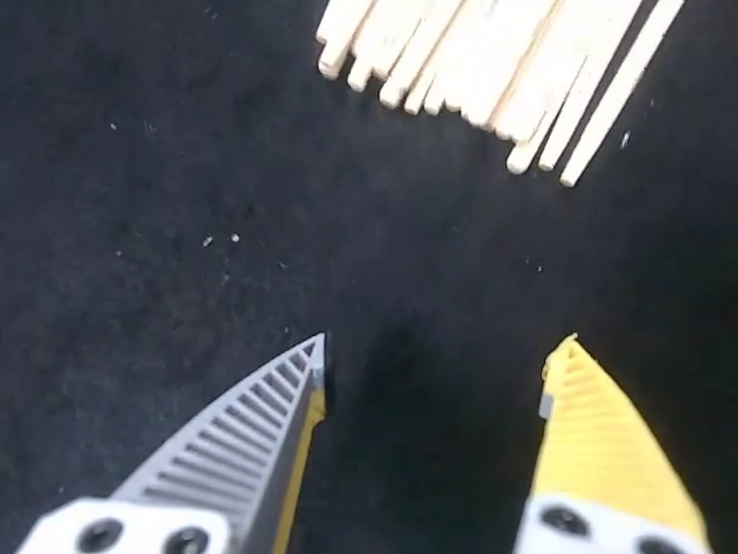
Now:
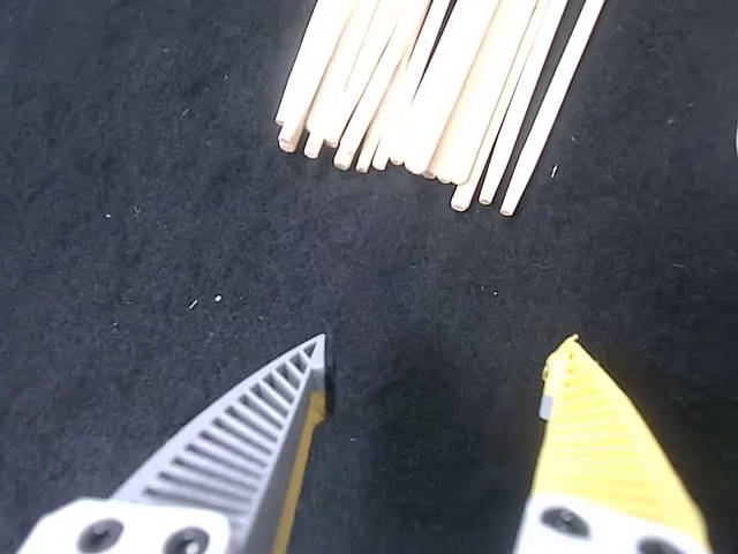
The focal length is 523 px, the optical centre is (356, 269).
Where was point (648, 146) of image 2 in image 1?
[733, 124]
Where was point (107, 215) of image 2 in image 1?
[116, 129]
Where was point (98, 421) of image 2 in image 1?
[101, 358]
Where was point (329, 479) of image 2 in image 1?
[342, 444]
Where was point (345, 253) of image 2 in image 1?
[382, 206]
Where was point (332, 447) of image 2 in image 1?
[349, 412]
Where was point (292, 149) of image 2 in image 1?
[333, 76]
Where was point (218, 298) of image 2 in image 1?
[236, 238]
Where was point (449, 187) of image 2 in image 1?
[506, 145]
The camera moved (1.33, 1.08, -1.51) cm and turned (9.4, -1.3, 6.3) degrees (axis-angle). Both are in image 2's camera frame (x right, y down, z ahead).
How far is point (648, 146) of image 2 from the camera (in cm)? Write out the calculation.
In image 1: (733, 124)
Lens distortion: small
Without the rotation = (733, 124) rotated by (-9.4, 1.3, -6.3) degrees = (723, 172)
Shift in x = 723 − 648 = 75 px
Pixels from centre = 723 − 356 = 367 px
Depth = (focal length × move right − pixels from centre × move ahead) ÷ shift = (523 × 1.33 − 367 × (-1.51)) ÷ 75 = (695.59 − (-554.17)) ÷ 75 = 1249.76 ÷ 75 = 16.7 cm
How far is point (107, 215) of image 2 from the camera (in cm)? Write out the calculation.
In image 1: (116, 129)
Lens distortion: small
Without the rotation = (116, 129) rotated by (-9.4, 1.3, -6.3) degrees = (127, 244)
Shift in y = 244 − 215 = 29 px
Pixels from centre = 244 − 269 = -25 px
Depth = (focal length × move down − pixels from centre × move ahead) ÷ shift = (523 × 1.08 − (-25) × (-1.51)) ÷ 29 = (564.84 − 37.75) ÷ 29 = 527.09 ÷ 29 = 18.2 cm
